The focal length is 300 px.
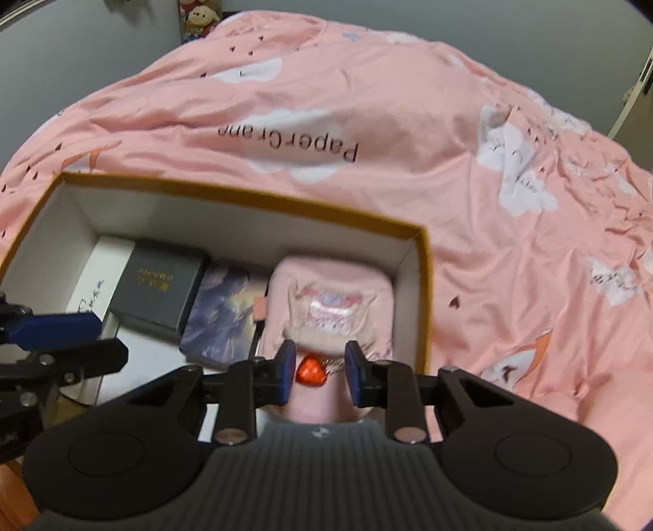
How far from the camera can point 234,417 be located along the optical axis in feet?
0.206

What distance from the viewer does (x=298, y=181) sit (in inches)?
13.60

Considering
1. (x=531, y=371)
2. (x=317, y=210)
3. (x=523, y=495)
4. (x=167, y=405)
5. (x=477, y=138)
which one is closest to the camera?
(x=523, y=495)

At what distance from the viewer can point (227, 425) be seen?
6.0 cm

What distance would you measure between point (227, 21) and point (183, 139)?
60.6 centimetres

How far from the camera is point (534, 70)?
3.325 feet

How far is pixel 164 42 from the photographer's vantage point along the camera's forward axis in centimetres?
131.0

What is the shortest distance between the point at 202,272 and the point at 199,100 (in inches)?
10.42

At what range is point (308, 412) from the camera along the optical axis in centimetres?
17.4

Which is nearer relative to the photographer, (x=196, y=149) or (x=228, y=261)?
(x=228, y=261)

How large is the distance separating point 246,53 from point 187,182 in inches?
18.82

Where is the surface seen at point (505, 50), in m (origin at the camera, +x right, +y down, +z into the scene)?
(0.936, -1.141, 1.017)

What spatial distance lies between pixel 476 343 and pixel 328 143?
262mm

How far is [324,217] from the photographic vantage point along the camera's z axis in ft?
0.598

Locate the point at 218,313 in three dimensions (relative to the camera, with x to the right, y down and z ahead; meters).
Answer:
(-0.081, 0.030, 0.232)

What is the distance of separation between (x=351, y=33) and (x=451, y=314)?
682 mm

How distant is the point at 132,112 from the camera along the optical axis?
1.031 feet

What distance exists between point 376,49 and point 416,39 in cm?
38.4

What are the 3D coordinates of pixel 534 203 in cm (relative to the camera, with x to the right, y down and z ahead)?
(30.4, -10.3, 35.2)

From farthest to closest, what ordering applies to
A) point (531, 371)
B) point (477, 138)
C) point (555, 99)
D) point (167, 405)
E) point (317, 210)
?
point (555, 99)
point (477, 138)
point (531, 371)
point (317, 210)
point (167, 405)

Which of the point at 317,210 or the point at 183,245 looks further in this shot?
the point at 183,245

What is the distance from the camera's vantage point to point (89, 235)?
23.8 centimetres

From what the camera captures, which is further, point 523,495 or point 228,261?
point 228,261
